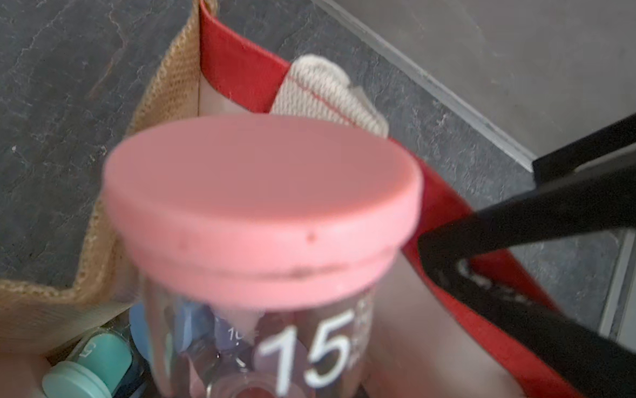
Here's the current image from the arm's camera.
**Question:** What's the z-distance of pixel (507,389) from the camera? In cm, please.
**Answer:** 14.2 cm

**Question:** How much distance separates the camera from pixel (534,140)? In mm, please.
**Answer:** 529 mm

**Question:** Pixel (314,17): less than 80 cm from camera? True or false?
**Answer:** True

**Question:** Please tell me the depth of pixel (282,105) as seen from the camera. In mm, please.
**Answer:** 125 mm

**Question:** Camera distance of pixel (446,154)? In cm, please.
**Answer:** 44.7 cm

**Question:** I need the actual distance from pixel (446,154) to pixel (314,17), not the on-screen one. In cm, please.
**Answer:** 22.4 cm

